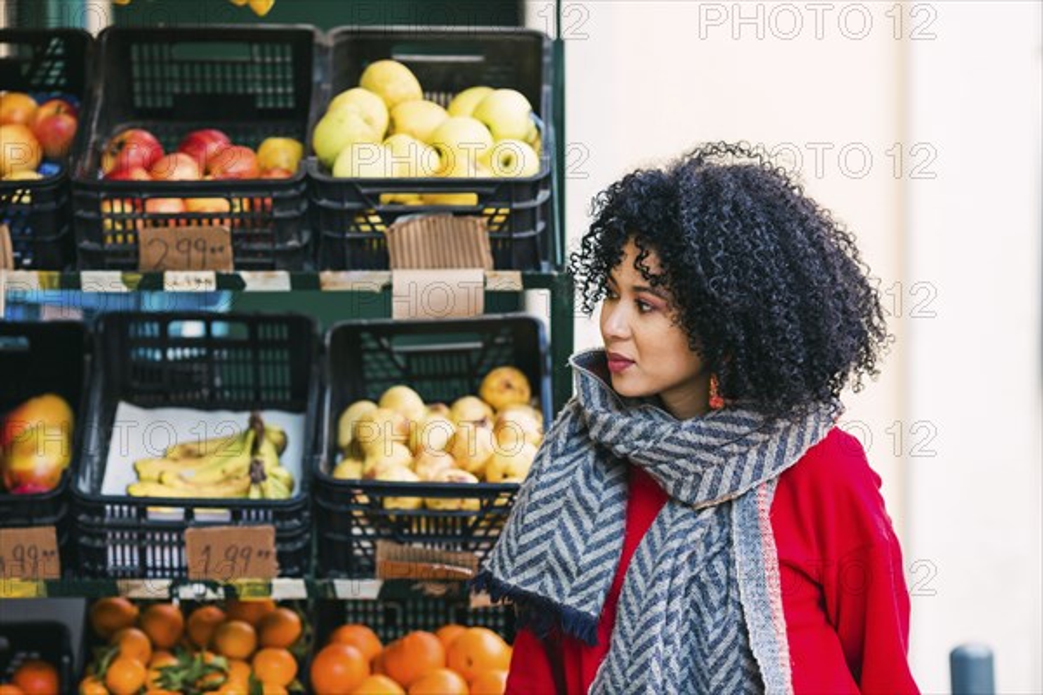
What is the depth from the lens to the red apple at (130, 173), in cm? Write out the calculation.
Opposite edges: (103, 175), (149, 174)
Physical size across the line of sight: about 8.0 cm
Size in pixels = sqrt((149 - 103)^2 + (175 - 174)^2) = 46 px
Focal length: about 1620 px
Distance from the camera = focal length * physical size / size in pixels = 1620 * 8.0 / 46 = 281.7 cm
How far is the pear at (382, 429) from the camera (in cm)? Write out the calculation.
Opposite edges: (355, 439), (406, 420)
Physical size across the line of sight: about 9.8 cm
Size in pixels = sqrt((406 - 355)^2 + (439 - 420)^2) = 54 px
Distance from the camera = focal length * physical size / size in pixels = 1620 * 9.8 / 54 = 294.0 cm
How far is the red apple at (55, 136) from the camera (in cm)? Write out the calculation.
Opposite edges: (55, 113), (55, 158)
Physical size across the line of sight: about 8.1 cm
Size in pixels = 158 - 113 = 45 px
Distance from the camera = focal length * physical size / size in pixels = 1620 * 8.1 / 45 = 291.6 cm
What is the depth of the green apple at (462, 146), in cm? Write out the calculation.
Opposite edges: (430, 142), (494, 142)
Physical size across the line of sight: about 11.1 cm
Size in pixels = 494 - 430 = 64 px
Distance from the camera = focal length * physical size / size in pixels = 1620 * 11.1 / 64 = 281.0 cm
